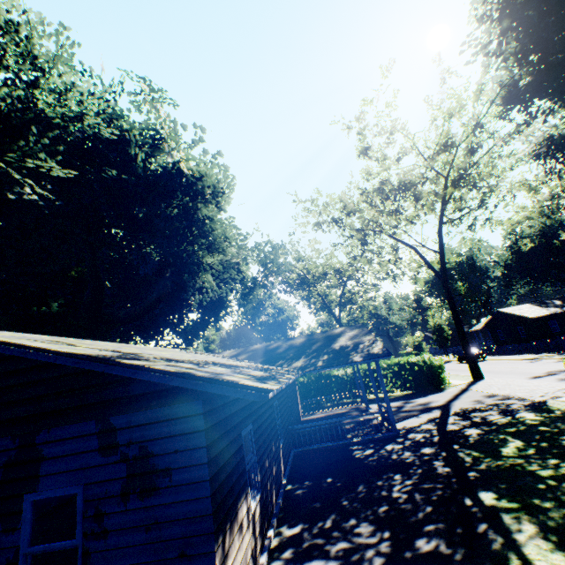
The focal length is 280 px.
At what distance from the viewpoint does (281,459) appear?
10375 mm

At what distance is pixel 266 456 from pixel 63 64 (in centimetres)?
1870

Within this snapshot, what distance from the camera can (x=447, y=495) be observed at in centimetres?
732

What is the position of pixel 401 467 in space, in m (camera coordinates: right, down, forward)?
(4.03, 6.28, 9.59)

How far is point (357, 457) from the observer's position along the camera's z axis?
11297 mm

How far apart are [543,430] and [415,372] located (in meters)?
13.8

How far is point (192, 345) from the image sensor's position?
2494 cm

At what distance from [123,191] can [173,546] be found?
17731 millimetres

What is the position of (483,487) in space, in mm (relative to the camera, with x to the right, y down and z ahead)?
(5240, 5356, 7371)

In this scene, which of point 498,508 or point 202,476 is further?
point 498,508

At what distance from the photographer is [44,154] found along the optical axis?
12.0 m

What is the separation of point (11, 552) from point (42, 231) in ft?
47.1

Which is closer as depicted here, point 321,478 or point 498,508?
point 498,508

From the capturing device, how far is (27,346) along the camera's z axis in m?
4.69

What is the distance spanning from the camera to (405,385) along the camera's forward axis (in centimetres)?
2417

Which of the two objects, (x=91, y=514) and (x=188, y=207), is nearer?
(x=91, y=514)

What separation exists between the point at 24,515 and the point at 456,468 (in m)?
10.6

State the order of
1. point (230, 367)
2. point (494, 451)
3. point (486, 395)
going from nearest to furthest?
point (230, 367), point (494, 451), point (486, 395)

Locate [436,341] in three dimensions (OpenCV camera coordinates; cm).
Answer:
(2875, 1096, 5272)

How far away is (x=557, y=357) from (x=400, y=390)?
58.6ft

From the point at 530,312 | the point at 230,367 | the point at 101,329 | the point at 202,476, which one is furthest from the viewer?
the point at 530,312

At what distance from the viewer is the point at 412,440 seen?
39.8 feet

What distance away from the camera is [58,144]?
1436 cm
